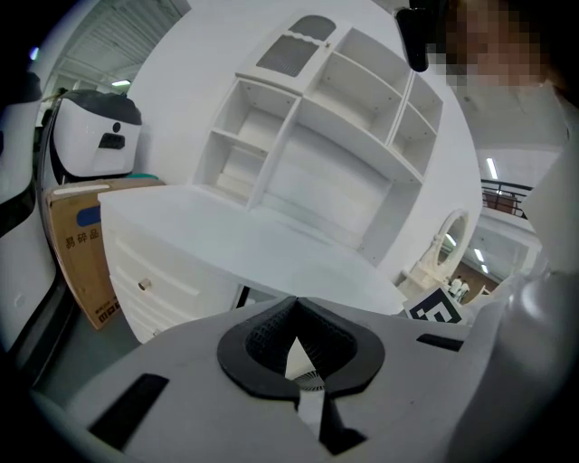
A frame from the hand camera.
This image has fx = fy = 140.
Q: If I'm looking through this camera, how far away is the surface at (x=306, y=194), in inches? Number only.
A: 29.3
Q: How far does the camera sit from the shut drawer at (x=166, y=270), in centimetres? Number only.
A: 19.9
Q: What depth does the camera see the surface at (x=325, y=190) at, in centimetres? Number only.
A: 74.1
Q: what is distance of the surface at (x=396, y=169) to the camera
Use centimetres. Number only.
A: 55.5
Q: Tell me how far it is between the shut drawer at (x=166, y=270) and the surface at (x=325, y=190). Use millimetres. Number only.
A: 752
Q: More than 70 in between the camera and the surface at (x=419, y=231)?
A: no
